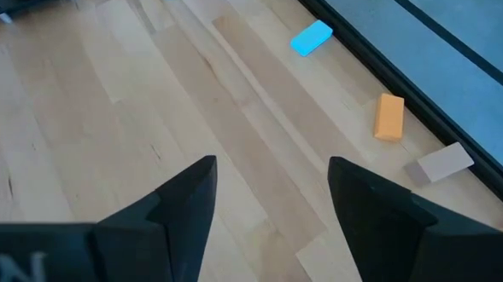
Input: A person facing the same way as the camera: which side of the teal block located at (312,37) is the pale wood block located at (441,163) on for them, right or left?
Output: Right
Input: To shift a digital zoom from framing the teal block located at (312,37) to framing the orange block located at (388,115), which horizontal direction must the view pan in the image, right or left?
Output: Right
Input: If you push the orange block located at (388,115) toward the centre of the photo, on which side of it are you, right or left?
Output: Right
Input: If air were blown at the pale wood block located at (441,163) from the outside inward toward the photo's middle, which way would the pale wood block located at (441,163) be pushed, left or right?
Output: Left
